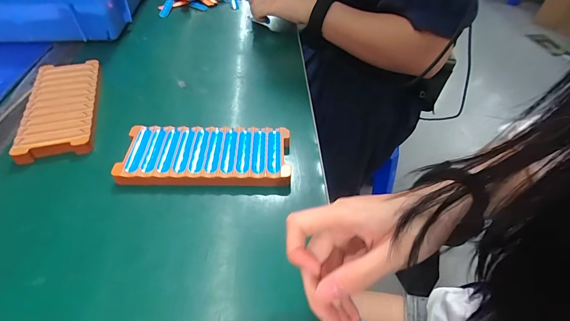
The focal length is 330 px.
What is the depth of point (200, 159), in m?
0.34
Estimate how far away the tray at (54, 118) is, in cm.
40.1
